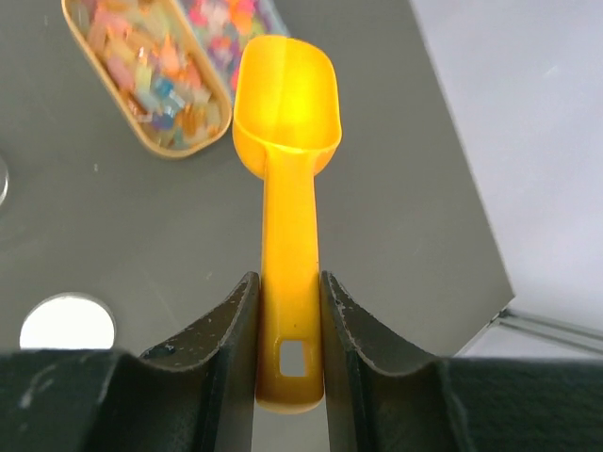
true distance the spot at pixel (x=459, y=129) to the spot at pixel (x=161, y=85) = 465mm.
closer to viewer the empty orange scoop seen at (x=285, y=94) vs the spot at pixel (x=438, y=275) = The empty orange scoop seen at (x=285, y=94).
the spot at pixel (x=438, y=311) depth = 607mm.
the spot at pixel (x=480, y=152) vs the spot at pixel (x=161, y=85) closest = The spot at pixel (x=161, y=85).
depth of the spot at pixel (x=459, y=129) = 609mm.
